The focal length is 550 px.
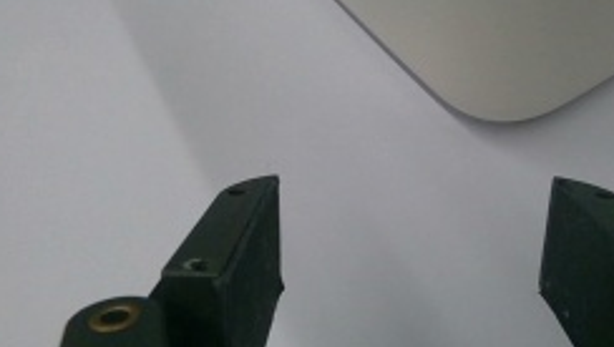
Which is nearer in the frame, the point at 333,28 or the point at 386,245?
the point at 386,245

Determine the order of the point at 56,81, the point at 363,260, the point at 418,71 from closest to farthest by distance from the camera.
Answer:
the point at 363,260 < the point at 418,71 < the point at 56,81

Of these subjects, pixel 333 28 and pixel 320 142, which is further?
pixel 333 28

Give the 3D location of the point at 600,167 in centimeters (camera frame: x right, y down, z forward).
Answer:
(10.3, -0.2, 18.2)

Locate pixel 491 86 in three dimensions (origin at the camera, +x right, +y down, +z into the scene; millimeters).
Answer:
(61, -29, 176)

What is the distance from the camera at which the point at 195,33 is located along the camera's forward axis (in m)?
0.272

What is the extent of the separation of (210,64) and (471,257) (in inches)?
5.89

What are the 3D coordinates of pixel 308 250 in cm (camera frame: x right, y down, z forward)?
(0.1, 2.7, 19.2)

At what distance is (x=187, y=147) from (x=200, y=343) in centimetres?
16.6

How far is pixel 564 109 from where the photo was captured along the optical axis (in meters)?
0.197

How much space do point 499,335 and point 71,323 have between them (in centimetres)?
12.9

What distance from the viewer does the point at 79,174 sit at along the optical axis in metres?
0.239

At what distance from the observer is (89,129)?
0.830 feet

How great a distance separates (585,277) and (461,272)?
0.308ft

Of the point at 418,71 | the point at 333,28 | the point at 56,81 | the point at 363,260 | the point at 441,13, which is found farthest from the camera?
the point at 56,81

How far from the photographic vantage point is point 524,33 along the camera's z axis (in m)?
0.155

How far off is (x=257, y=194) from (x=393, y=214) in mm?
104

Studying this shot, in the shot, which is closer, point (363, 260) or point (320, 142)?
point (363, 260)

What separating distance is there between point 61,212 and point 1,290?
1.39 inches

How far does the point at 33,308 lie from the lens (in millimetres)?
209

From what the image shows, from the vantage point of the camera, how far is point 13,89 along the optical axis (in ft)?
0.921

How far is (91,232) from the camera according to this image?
22.1cm

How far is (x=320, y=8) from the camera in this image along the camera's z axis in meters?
0.260
